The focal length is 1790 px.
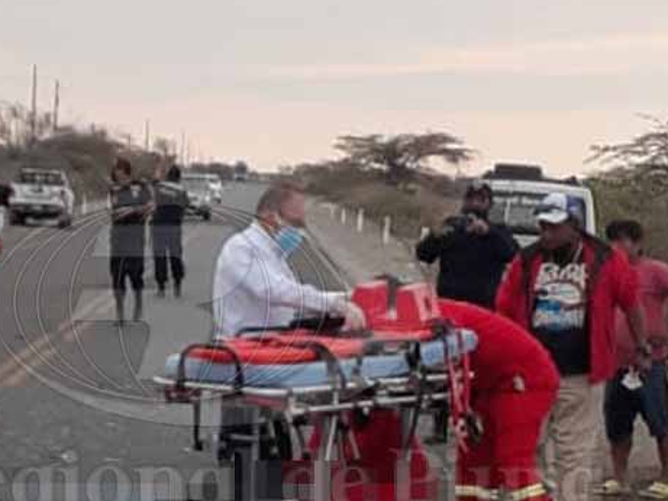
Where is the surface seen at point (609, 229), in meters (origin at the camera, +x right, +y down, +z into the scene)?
(1.91, -0.14, 12.65)

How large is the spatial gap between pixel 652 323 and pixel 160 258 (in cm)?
1325

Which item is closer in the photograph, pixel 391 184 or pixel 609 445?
pixel 609 445

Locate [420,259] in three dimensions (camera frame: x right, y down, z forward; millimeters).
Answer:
(695, 77, 14474)

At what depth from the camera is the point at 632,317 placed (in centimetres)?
1089

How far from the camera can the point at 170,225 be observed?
892 inches

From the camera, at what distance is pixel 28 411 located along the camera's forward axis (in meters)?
15.5

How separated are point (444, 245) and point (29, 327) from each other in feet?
34.0

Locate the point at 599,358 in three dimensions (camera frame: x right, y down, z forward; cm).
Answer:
(152, 62, 1042)

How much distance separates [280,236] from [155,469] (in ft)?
11.9

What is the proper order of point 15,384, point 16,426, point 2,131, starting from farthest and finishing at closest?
point 2,131 > point 15,384 > point 16,426

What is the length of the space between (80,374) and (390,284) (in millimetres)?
9300

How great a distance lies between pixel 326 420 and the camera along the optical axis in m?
8.87

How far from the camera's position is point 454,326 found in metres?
9.48

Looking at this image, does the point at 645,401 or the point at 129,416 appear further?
the point at 129,416

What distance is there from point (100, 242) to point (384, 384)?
15904 millimetres

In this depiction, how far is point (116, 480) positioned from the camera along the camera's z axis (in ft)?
40.2

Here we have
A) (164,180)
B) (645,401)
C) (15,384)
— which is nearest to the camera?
(645,401)

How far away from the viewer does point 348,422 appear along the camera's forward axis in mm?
9489

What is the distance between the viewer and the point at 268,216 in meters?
9.55

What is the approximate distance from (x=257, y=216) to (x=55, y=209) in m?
37.5

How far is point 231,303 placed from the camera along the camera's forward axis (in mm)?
9536

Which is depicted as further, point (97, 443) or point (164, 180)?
point (164, 180)
